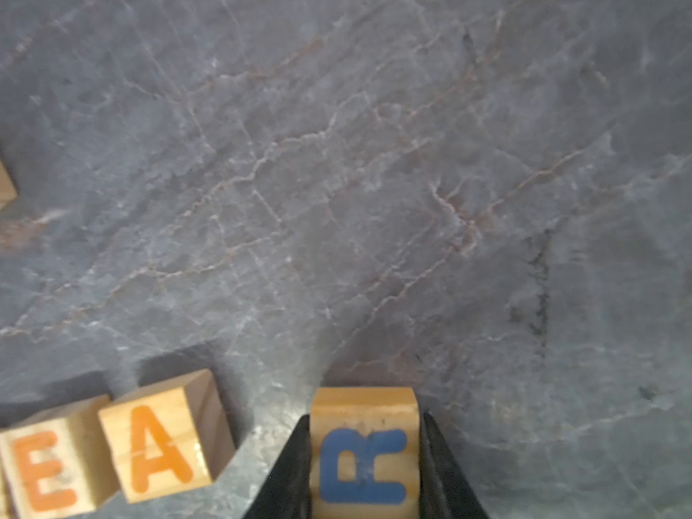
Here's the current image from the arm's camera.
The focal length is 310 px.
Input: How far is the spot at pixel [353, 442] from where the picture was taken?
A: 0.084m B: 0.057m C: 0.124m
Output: A: 0.084m
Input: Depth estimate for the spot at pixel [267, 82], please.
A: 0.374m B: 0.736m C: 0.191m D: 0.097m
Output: D: 0.097m
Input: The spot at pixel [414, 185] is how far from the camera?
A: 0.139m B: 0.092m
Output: B: 0.092m
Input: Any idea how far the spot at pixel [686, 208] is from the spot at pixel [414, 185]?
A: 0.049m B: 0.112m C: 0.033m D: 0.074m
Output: D: 0.074m
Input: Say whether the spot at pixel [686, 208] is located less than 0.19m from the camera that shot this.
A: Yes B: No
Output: A: Yes
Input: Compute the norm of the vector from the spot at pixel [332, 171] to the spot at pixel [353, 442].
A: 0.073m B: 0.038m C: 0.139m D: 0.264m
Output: A: 0.073m
